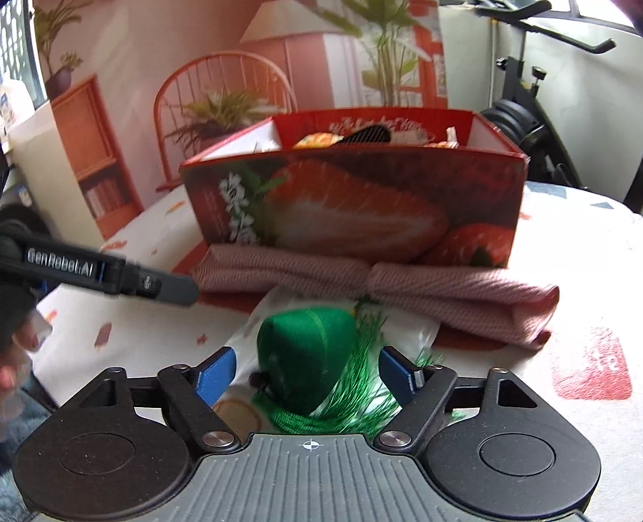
1. What's the length of the vector from the surface at (209, 218) to the surface at (490, 133)?
Options: 113 cm | 49 cm | 74 cm | 32 cm
32 cm
2. Let me know whether the surface at (209, 218) is farther from the camera than 20 cm.
Options: Yes | No
Yes
3. Who is nearer to the camera, the surface at (490, 133) or the surface at (265, 31)?
Options: the surface at (265, 31) | the surface at (490, 133)
the surface at (490, 133)
4. Report the depth value at the surface at (550, 289).
Options: 38 cm | 83 cm | 17 cm | 8 cm
17 cm
5. What is the direct line distance between the surface at (373, 286) and the surface at (550, 289)?
Options: 8 cm | 27 cm | 5 cm | 15 cm
15 cm
6. distance the surface at (265, 31) and the surface at (327, 226)
Options: 75 cm | 36 cm
75 cm
7. How far back from the lens is the surface at (373, 286)?
Options: 24 cm | 46 cm
24 cm
